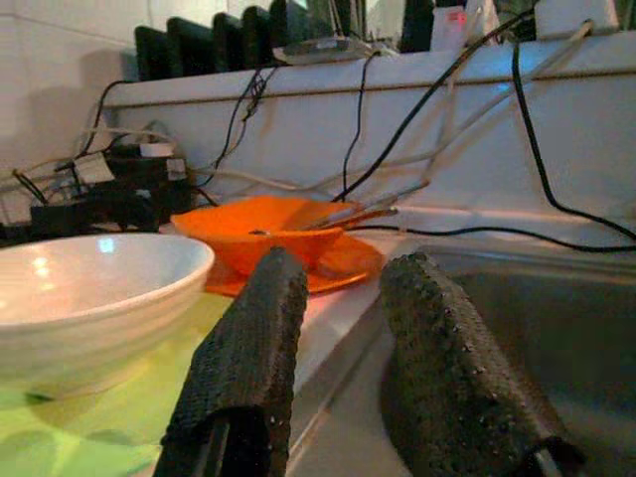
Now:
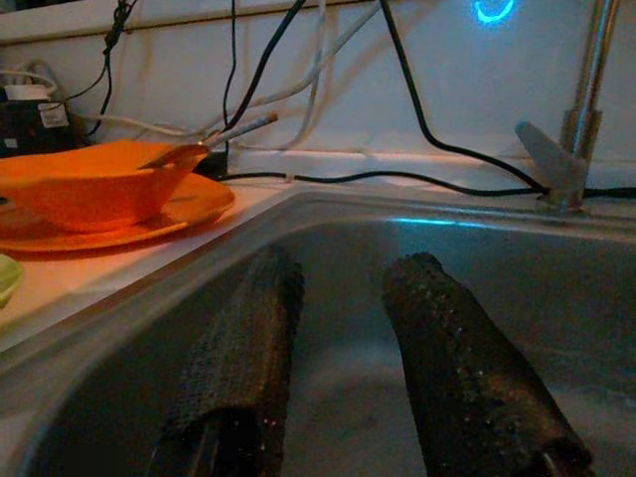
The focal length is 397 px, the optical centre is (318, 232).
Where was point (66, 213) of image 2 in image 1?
hidden
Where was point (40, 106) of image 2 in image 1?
[167, 162]
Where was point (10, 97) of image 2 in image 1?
[143, 155]
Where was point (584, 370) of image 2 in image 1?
out of view
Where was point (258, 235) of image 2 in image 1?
hidden
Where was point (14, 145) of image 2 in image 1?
[148, 196]
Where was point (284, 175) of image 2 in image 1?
[397, 228]
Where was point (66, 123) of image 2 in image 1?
[184, 176]
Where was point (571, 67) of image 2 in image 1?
out of view
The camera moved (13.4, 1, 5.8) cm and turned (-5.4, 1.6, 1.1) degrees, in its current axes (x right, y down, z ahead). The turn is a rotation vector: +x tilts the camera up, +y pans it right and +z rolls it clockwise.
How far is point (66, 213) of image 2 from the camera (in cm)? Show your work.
Same point in image 1: hidden, so can't triangulate
Estimated depth ≈ 31.0 cm
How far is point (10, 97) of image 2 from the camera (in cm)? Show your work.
Same point in image 1: (143, 155)
Lens distortion: small
With the camera's turn undone = (143, 155) rotated by (5.4, -1.6, -1.1) degrees = (123, 118)
Parallax in x = 123 - 10 = 113 px
Pixels from centre = 123 - 318 = -195 px
Depth = (focal length × move right - pixels from centre × move ahead) / parallax = (397 × 13.4 - (-195) × 5.8) / 113 = (5319.8 - (-1131)) / 113 = 6450.8 / 113 = 57.1 cm
